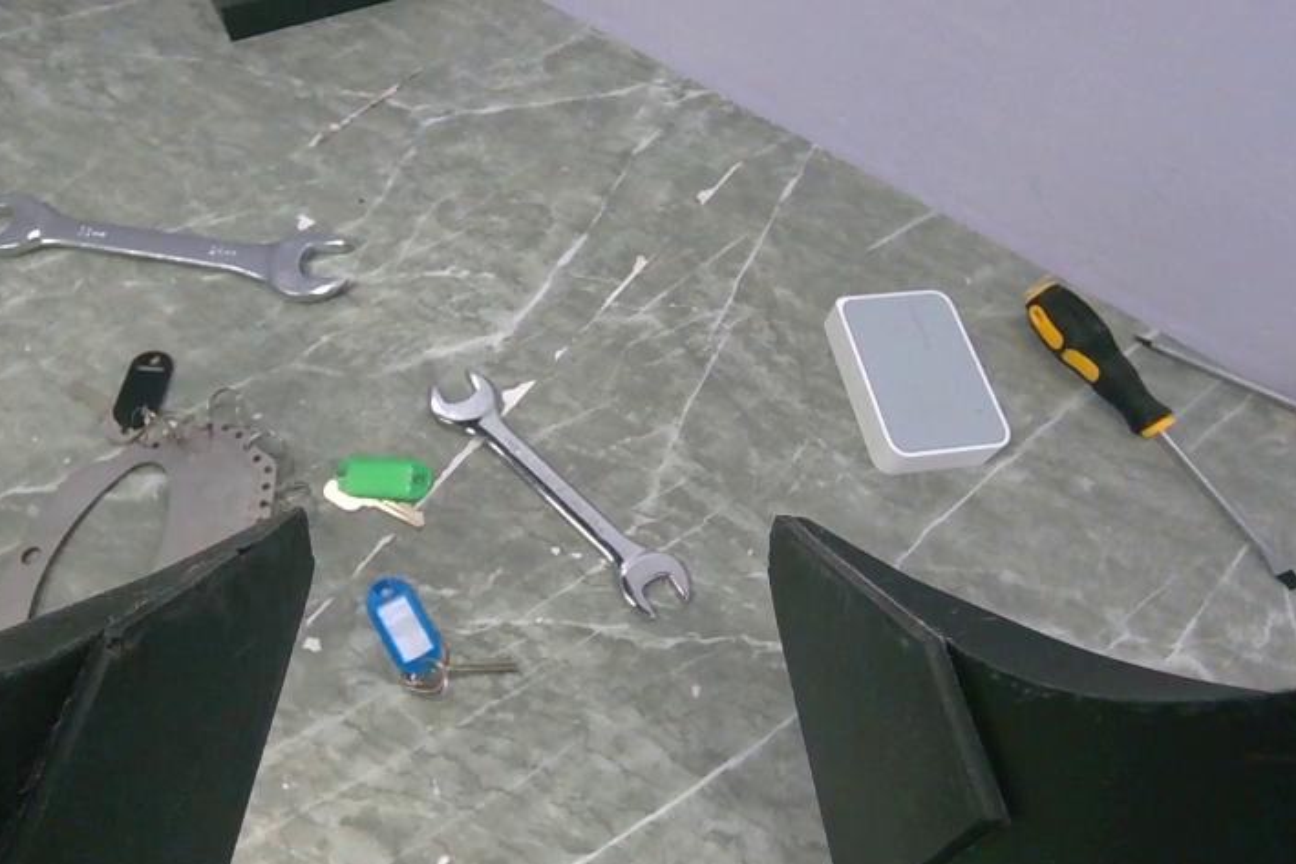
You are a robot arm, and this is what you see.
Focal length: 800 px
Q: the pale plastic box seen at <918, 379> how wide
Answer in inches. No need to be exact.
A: The true width of the pale plastic box seen at <918, 379> is 3 in.
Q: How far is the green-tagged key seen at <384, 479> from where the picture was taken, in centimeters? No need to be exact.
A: Relative to the camera, the green-tagged key seen at <384, 479> sits at a depth of 40 cm.
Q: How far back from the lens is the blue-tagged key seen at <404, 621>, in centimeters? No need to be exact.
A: In camera coordinates, the blue-tagged key seen at <404, 621> has a depth of 37 cm.
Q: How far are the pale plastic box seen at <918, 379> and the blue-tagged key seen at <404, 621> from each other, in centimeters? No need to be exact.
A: The 3D distance between the pale plastic box seen at <918, 379> and the blue-tagged key seen at <404, 621> comes to 30 cm.
